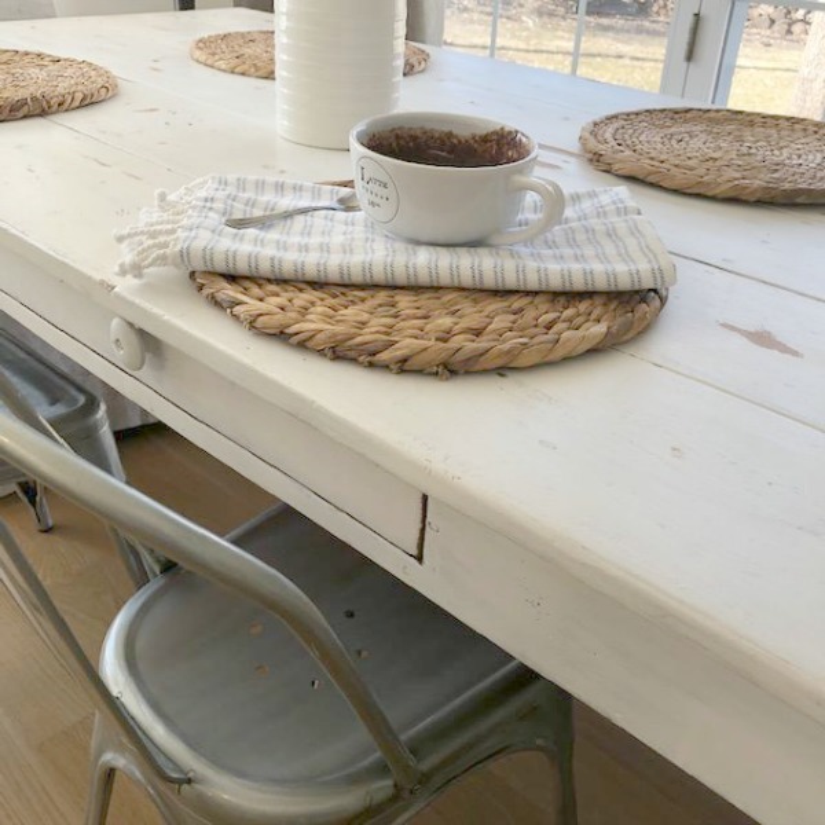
Input: The perforated chair seat near x=286, y=696 length (m)?
Output: Approximately 0.341 meters.
Input: If you stretched a string from the woven round placemat near x=432, y=322 straight to the white ceramic mug near x=448, y=189, how long would it be (m)?
Output: 0.108 meters
Input: please estimate depth for the white ceramic mug near x=448, y=189
Report lengths in m.
Output: Close to 1.013 meters.
Input: Let me know the depth of the striped cloth napkin near x=384, y=259. Report lengths in m.
Output: 1.010 meters.
Input: How far from the camera would you say the perforated chair seat near x=286, y=696 is (m)?
Output: The perforated chair seat near x=286, y=696 sits about 1.086 meters away.
Input: Compute the depth of the woven round placemat near x=432, y=322 in camera coordinates. Report lengths in m.
Output: Around 0.962 meters.
